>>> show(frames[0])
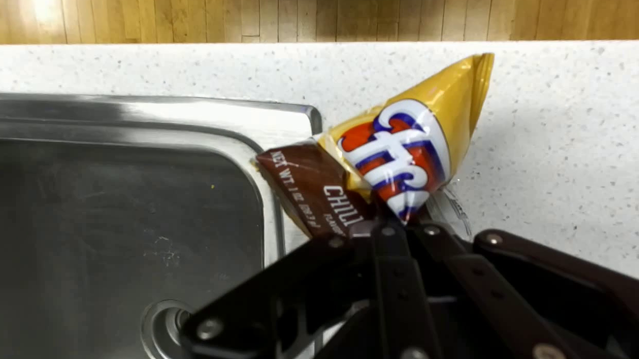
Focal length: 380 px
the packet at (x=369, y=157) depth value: 143 mm
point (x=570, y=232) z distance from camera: 247 mm
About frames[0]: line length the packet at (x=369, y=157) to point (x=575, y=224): 183 mm
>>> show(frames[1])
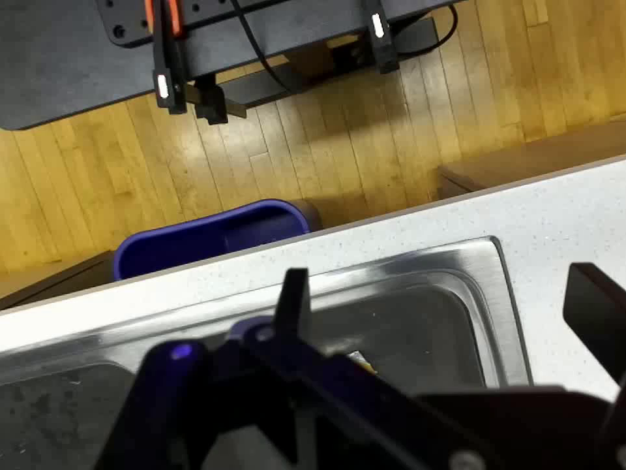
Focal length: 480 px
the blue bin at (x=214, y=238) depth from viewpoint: 1052 mm
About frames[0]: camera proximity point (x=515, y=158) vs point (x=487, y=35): Point (x=515, y=158)
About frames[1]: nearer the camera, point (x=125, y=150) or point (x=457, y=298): Point (x=457, y=298)
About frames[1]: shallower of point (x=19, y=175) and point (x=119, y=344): Point (x=119, y=344)
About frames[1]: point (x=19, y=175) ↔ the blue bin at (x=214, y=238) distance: 793 mm
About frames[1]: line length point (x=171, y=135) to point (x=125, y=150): 145 mm
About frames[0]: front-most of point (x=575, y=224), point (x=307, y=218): Point (x=307, y=218)
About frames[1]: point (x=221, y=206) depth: 1414 mm
